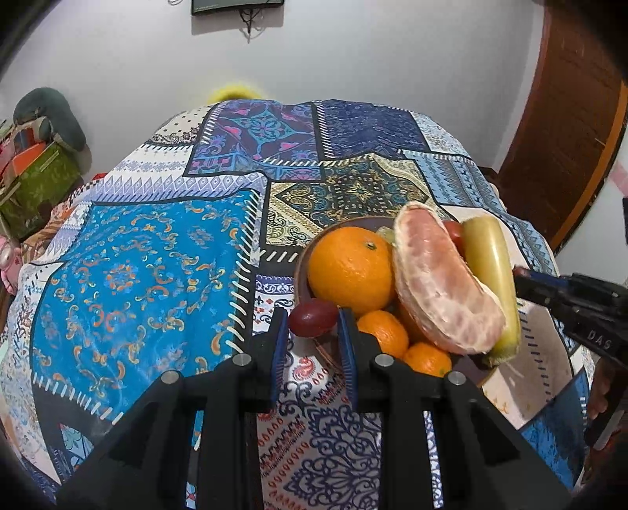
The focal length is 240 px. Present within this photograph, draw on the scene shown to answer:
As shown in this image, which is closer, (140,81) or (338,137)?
(338,137)

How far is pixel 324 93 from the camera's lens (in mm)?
1026

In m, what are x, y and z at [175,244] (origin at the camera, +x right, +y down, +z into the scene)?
(-0.138, -0.008, 0.211)

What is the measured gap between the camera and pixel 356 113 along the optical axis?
0.430 meters

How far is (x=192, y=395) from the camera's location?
58 millimetres

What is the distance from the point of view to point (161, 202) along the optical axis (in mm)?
252

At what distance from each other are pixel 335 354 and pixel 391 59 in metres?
1.377

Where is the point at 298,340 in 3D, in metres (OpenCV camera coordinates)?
(-0.012, 0.061, 0.162)

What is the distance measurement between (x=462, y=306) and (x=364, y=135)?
355 millimetres

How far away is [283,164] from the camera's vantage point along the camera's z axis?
0.335 meters

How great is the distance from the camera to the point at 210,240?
220 millimetres

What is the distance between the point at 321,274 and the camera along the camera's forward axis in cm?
15.1

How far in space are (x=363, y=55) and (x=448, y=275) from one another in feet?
4.148

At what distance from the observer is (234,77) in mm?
857

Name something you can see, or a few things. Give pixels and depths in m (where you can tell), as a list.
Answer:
- brown plate (302, 271)
- dark wooden door (565, 118)
- peeled pomelo wedge (440, 283): 0.118 m
- patchwork tablecloth (149, 267): 0.182 m
- long yellow-green fruit (491, 267): 0.139 m
- dark red grape (313, 317): 0.122 m

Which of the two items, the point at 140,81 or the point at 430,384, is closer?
the point at 430,384
